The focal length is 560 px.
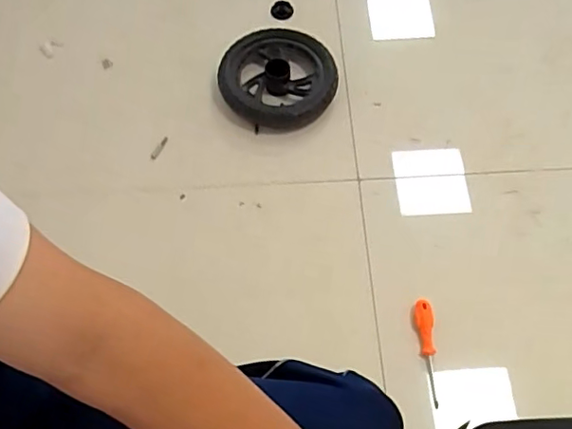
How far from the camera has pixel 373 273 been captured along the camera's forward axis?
112.9 centimetres

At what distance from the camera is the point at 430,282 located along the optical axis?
3.659 ft

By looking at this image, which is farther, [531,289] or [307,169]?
[307,169]

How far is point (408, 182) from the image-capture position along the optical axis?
1.23 meters

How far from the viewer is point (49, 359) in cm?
30.3

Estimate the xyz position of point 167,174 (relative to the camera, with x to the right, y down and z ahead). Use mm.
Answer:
(-254, -82, 1225)

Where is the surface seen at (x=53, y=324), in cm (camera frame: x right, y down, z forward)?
(-12.3, 5.9, 29.4)

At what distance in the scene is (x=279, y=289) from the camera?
1.11m

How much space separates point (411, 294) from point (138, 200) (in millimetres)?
603

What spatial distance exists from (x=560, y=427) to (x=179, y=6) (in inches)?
55.01

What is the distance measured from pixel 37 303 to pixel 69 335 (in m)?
0.03

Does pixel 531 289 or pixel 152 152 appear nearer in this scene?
pixel 531 289

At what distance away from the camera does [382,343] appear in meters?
1.06

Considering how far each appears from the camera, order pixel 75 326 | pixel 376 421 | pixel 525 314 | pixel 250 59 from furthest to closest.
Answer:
pixel 250 59
pixel 525 314
pixel 376 421
pixel 75 326

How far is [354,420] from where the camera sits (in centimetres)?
49.3

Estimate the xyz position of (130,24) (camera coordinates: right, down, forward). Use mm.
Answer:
(-377, -454, 1438)

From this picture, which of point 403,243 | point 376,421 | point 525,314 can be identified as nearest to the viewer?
point 376,421

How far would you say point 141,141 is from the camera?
1.27 metres

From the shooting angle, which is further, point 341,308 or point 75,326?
point 341,308

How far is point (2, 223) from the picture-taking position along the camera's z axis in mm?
281

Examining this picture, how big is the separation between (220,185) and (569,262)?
0.73 metres

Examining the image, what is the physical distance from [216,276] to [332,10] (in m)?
0.75

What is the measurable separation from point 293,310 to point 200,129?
0.47m
